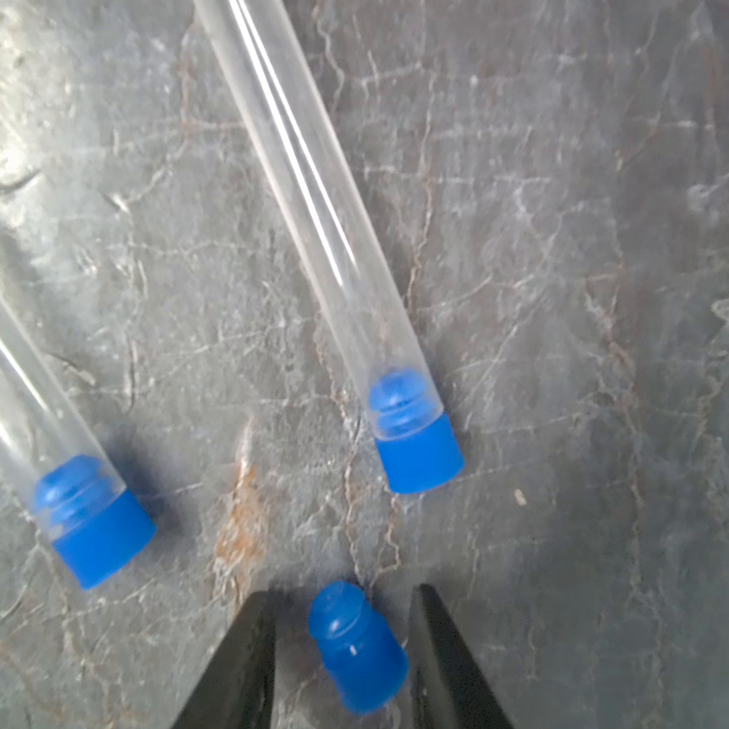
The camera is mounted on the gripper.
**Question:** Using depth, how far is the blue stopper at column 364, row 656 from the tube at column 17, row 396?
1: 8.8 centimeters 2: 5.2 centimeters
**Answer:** 1

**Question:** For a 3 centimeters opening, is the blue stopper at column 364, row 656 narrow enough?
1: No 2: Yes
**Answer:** 2

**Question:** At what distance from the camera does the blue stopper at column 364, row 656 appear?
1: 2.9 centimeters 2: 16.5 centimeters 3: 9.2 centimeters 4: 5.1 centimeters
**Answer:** 3

